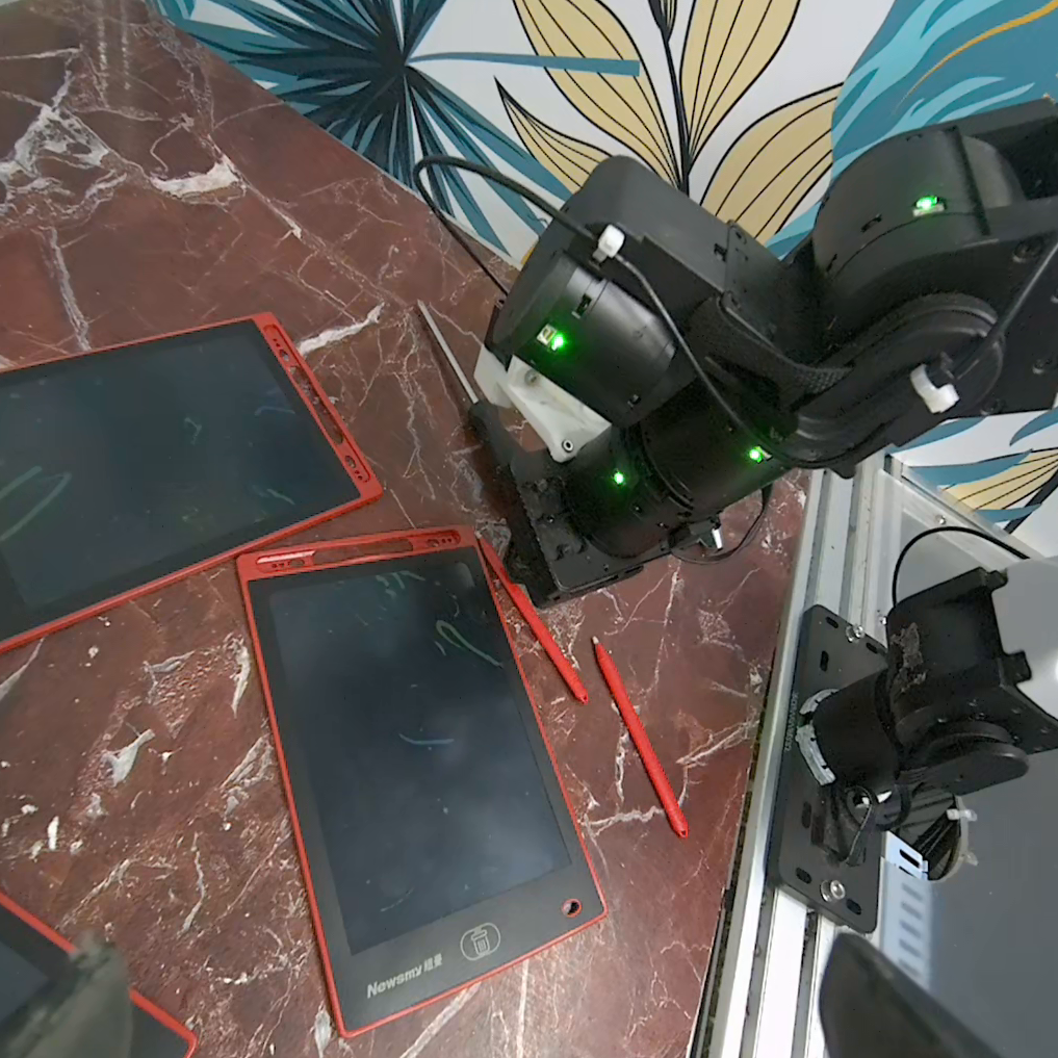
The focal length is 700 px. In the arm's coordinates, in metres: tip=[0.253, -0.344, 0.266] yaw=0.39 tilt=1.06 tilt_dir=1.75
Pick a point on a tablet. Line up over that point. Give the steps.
Tablet: at (91, 474)
Where the gripper would land: (264, 1011)
Gap right in the image ≈ -0.124 m
Gap up in the image ≈ 0.228 m
Image right, in the arm's axes = (cos(yaw), sin(yaw)) = (cos(0.39), sin(0.39)) = (0.925, 0.380)
Image up, in the arm's axes = (-sin(yaw), cos(yaw)) = (-0.380, 0.925)
Move = gap right · image right + gap up · image up = -0.124 · (0.925, 0.380) + 0.228 · (-0.380, 0.925) = (-0.201, 0.164) m
New position = tip + move = (0.253, -0.344) + (-0.201, 0.164) = (0.052, -0.180) m
Length of the move = √((-0.201)² + 0.164²) = 0.259 m
Lined up already (within 0.02 m)? 0.259 ≥ 0.02, so no
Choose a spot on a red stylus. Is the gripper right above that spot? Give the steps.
Red stylus: at (679, 825)
Where the gripper would land: (264, 1011)
Gap right in the image ≈ 0.219 m
Gap up in the image ≈ 0.086 m
Image right, in the arm's axes = (cos(yaw), sin(yaw)) = (cos(0.39), sin(0.39)) = (0.925, 0.380)
Image up, in the arm's axes = (-sin(yaw), cos(yaw)) = (-0.380, 0.925)
Move = gap right · image right + gap up · image up = 0.219 · (0.925, 0.380) + 0.086 · (-0.380, 0.925) = (0.170, 0.163) m
New position = tip + move = (0.253, -0.344) + (0.170, 0.163) = (0.423, -0.181) m
Length of the move = √(0.170² + 0.163²) = 0.236 m
Lined up (within 0.02 m)? 0.236 ≥ 0.02, so no
